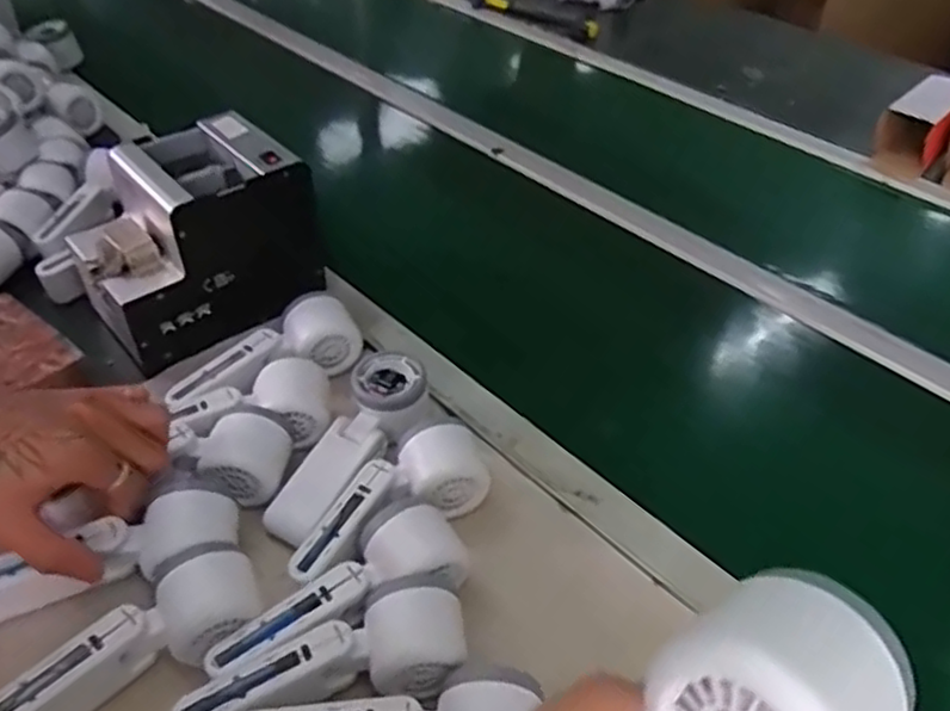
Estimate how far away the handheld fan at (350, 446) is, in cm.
59.0
